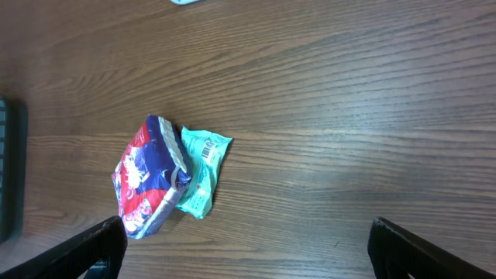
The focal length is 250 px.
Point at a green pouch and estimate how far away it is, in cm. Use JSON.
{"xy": [205, 144], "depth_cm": 36.5}
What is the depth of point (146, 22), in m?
0.448
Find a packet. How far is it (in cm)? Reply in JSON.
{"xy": [152, 175], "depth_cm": 31.2}
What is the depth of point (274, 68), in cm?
34.7
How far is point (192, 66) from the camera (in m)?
0.404
